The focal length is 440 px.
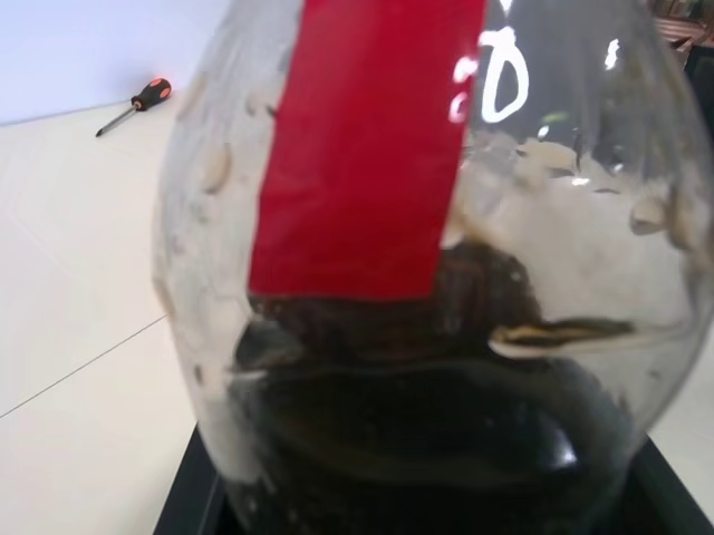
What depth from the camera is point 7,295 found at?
264 millimetres

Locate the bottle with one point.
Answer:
(446, 290)

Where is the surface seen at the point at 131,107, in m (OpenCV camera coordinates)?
(-0.298, -0.214, 0.574)

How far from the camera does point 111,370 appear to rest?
0.756ft

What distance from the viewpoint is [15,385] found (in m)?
0.217

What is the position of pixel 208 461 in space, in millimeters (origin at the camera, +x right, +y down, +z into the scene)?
(-23, 30, 68)

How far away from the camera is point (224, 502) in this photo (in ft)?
0.200

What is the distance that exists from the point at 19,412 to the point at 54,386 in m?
0.018

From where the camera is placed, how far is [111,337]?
0.814 ft

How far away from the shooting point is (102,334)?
24.9 cm

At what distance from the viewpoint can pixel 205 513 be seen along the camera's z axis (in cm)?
6.1

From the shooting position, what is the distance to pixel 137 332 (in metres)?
0.254
